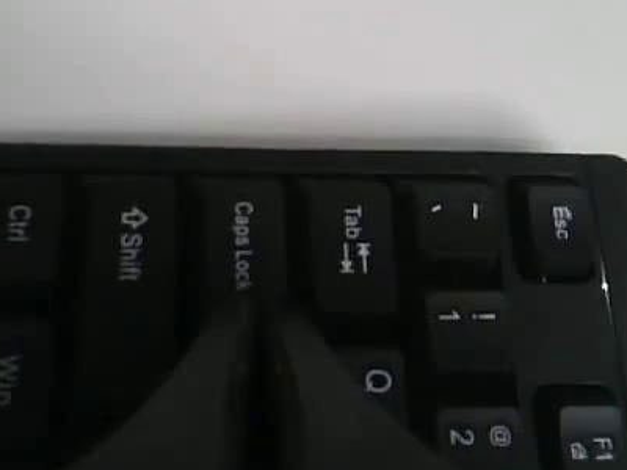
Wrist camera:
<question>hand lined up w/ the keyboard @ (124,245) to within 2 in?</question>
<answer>Yes</answer>
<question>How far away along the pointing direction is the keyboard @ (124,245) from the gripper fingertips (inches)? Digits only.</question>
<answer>0.6</answer>
